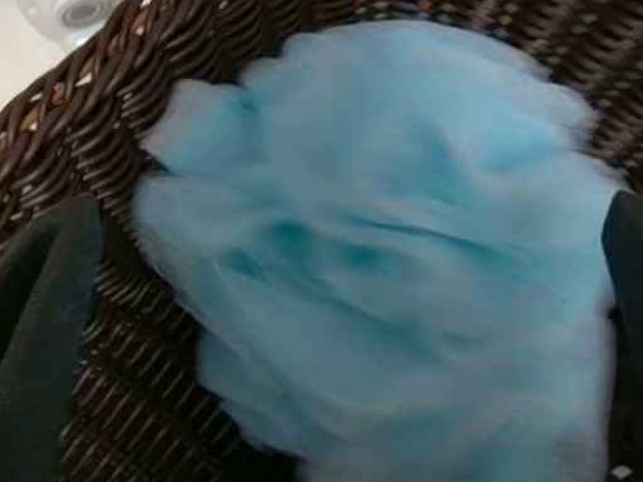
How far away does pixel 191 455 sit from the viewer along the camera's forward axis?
11.43 inches

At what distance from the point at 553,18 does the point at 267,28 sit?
102 mm

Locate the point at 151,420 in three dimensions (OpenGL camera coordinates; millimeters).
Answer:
(-62, -65, -293)

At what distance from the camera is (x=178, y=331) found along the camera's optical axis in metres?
0.305

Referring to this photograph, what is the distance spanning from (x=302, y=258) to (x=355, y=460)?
0.067 m

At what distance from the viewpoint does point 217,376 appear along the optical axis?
0.287 meters

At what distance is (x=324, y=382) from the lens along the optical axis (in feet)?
0.842

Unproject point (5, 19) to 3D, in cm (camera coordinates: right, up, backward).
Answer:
(-13.7, 9.6, -34.8)

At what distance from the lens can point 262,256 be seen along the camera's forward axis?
0.269m

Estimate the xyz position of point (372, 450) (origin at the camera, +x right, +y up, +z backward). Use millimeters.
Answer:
(16, -66, -257)

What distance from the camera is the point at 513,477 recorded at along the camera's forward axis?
0.802 feet

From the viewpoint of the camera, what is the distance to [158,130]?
10.54 inches

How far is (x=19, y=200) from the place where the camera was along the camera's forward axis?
0.749ft

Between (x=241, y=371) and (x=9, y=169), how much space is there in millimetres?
106

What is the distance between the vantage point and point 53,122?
226mm
